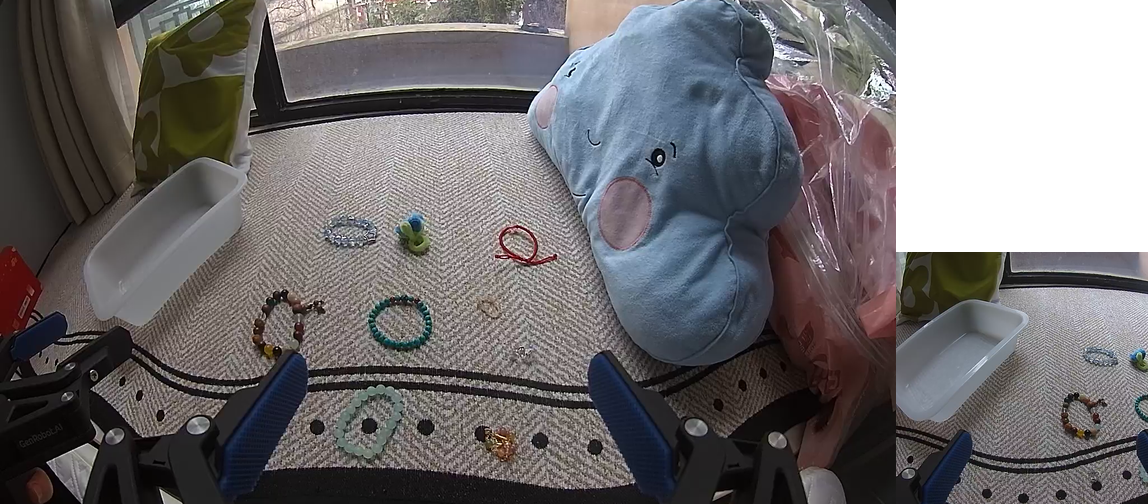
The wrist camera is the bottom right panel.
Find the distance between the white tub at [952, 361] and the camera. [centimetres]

41.9 centimetres.

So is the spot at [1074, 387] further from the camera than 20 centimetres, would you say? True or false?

True.

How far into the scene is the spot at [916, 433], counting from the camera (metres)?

0.313 metres.

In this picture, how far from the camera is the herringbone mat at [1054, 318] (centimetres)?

49.3 centimetres.

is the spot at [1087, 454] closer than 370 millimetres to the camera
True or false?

True.

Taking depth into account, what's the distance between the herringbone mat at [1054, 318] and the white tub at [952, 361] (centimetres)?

26.8 centimetres.

